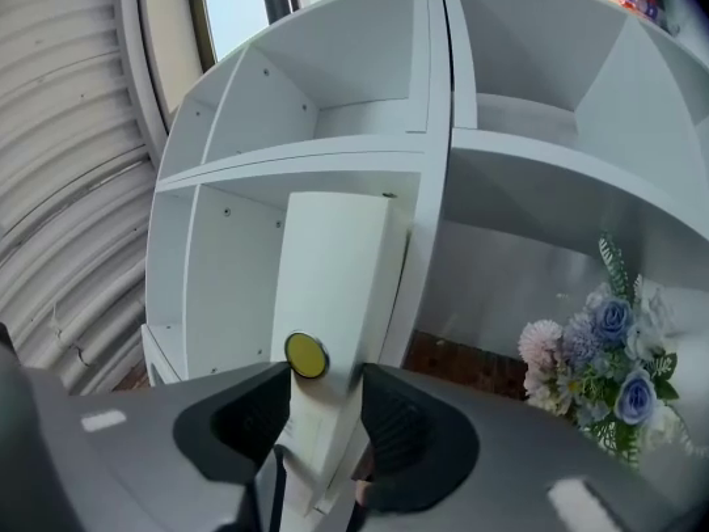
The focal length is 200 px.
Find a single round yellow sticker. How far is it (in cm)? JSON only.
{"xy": [306, 354], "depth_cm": 9.8}
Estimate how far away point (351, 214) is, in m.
0.087
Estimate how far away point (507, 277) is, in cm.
48.6
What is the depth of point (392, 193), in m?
0.165
